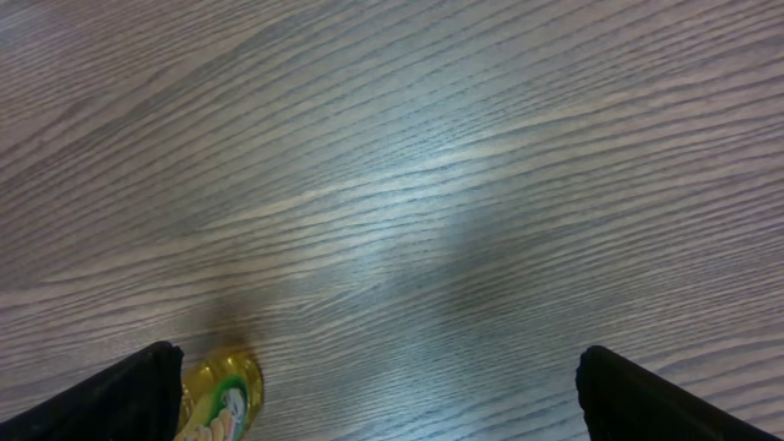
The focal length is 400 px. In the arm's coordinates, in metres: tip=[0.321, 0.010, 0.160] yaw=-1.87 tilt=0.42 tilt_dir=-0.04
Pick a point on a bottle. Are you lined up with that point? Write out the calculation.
Bottle: pixel (222, 384)
Spot straight below the gripper: (418, 266)
Error right in the picture ≈ -0.118 m
Error up in the picture ≈ -0.070 m
Picture right, in the arm's axes = (cos(yaw), sin(yaw)) = (cos(-1.87), sin(-1.87)) = (-0.295, -0.956)
Picture up, in the arm's axes = (-sin(yaw), cos(yaw)) = (0.956, -0.295)
Move = error right × picture right + error up × picture up = -0.118 × (-0.295, -0.956) + (-0.070) × (0.956, -0.295) = (-0.032, 0.133) m
Goal = tip + move = (0.321, 0.010) + (-0.032, 0.133) = (0.289, 0.143) m
Length of the move = √((-0.032)² + 0.133²) = 0.137 m
Lined up (within 0.02 m)? 0.137 ≥ 0.02, so no
